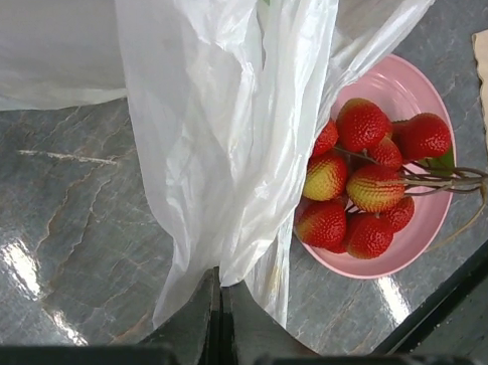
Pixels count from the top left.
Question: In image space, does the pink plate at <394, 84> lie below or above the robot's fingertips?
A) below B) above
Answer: B) above

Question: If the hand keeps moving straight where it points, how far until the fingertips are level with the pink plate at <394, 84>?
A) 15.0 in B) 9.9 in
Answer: B) 9.9 in

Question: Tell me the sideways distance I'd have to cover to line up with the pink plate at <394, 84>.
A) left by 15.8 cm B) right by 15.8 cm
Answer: B) right by 15.8 cm

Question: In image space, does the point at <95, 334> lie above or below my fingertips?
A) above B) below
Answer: B) below

